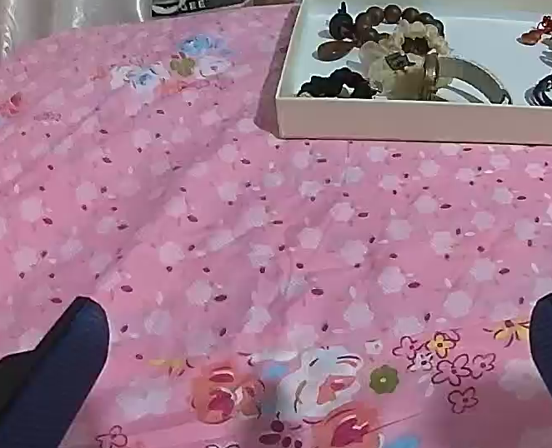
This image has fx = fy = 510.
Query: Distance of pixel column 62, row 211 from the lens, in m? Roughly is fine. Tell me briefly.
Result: Measured from the camera, pixel column 62, row 211 is 0.32 meters away.
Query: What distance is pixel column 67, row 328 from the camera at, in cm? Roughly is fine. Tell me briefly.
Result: The estimated depth of pixel column 67, row 328 from the camera is 10 centimeters.
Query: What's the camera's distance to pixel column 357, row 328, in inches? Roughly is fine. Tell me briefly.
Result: The z-distance from the camera to pixel column 357, row 328 is 10 inches.
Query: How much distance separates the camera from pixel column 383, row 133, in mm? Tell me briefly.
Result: In camera coordinates, pixel column 383, row 133 has a depth of 358 millimeters.
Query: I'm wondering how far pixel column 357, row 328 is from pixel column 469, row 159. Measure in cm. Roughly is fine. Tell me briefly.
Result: The straight-line distance between pixel column 469, row 159 and pixel column 357, row 328 is 16 centimeters.
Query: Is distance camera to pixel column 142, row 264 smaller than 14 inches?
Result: Yes
